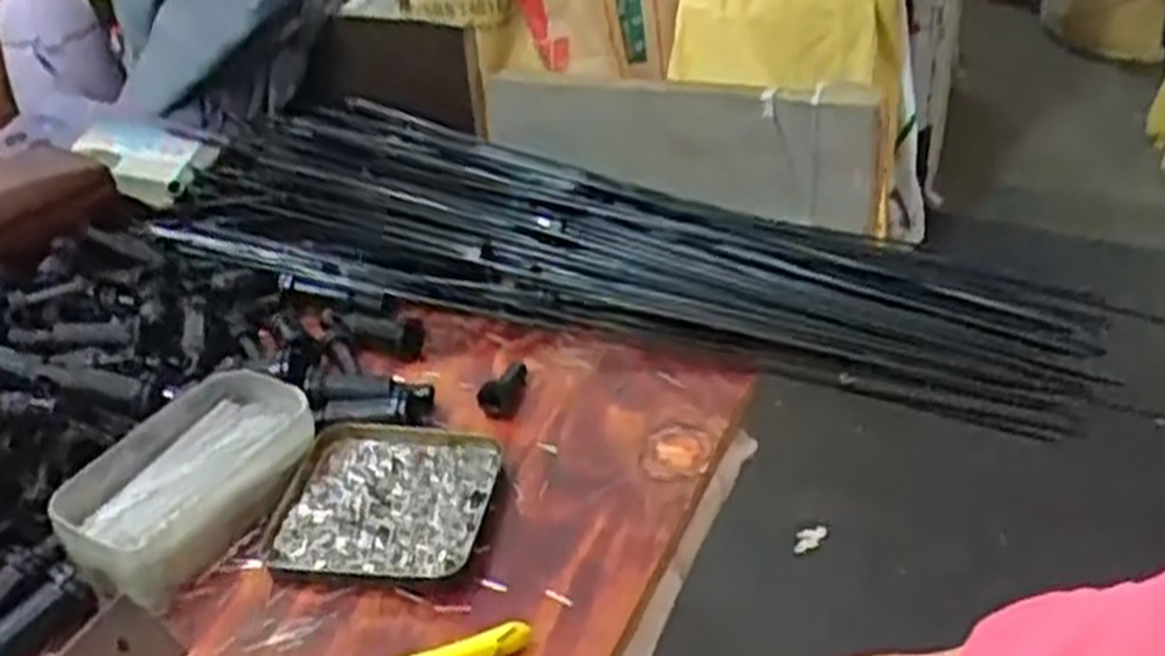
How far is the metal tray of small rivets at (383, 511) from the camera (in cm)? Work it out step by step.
Edges: (283, 496), (488, 508)
True size ≈ 9.5 cm
Size in pixels = √((488 - 283)² + (508 - 496)²) = 205 px
Focal length ≈ 1080 px
Depth = focal length · true size / size in pixels = 1080 · 9.5 / 205 = 50.0 cm
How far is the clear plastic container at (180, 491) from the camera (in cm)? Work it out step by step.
Edges: (85, 578), (291, 384)
True size ≈ 13.3 cm
Size in pixels = √((291 - 85)² + (578 - 384)²) = 283 px
Depth = focal length · true size / size in pixels = 1080 · 13.3 / 283 = 50.8 cm
